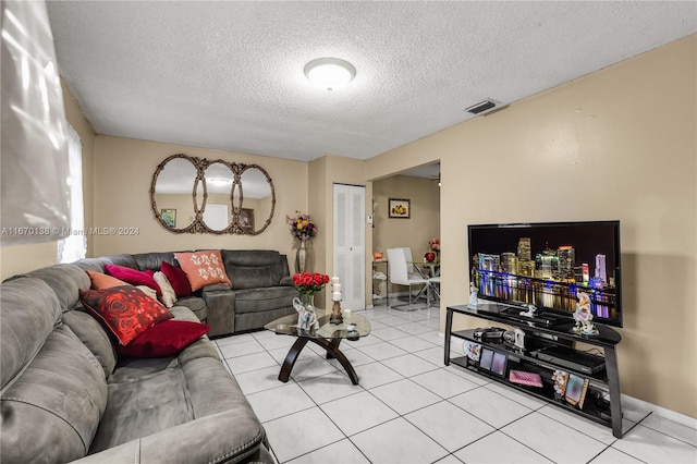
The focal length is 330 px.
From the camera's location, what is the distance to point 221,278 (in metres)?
4.08

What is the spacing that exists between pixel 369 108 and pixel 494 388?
8.71 feet

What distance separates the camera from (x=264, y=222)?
501 centimetres

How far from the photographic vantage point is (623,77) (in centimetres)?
233

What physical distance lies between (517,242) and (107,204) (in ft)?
14.8

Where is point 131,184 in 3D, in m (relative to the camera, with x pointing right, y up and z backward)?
(-2.72, 0.59, -4.09)

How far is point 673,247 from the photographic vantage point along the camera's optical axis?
2094mm

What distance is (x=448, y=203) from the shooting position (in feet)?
12.1

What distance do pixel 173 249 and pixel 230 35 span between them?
3181 millimetres

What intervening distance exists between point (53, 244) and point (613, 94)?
14.0 feet

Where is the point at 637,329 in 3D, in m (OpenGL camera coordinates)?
(1.98, -0.67, -2.24)

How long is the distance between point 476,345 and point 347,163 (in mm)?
3240

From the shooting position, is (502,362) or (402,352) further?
(402,352)

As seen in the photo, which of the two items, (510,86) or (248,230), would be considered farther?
(248,230)

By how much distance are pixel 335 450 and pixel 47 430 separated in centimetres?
137

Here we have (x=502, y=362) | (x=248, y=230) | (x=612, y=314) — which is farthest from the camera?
(x=248, y=230)

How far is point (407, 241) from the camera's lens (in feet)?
21.6

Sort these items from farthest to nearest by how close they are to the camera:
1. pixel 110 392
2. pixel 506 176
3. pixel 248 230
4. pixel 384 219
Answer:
1. pixel 384 219
2. pixel 248 230
3. pixel 506 176
4. pixel 110 392

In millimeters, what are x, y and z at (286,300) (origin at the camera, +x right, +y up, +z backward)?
(-798, -883, -4238)

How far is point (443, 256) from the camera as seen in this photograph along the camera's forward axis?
3.70m

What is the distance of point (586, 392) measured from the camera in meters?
2.15

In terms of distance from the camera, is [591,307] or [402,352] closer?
[591,307]

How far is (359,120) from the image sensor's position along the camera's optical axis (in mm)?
3473
